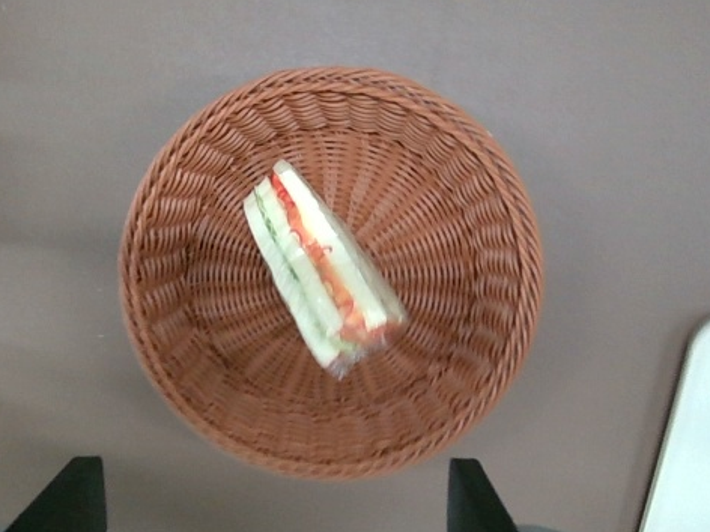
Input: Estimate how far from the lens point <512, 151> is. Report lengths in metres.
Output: The depth is 0.446 m.
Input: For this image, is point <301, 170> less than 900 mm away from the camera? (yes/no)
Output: Yes.
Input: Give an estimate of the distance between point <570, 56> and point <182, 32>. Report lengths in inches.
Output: 11.2 in or so.
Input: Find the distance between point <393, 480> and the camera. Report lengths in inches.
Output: The camera is 19.5 in from point <393, 480>.
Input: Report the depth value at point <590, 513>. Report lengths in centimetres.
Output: The depth is 50.7 cm.
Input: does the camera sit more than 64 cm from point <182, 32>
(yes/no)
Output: No.
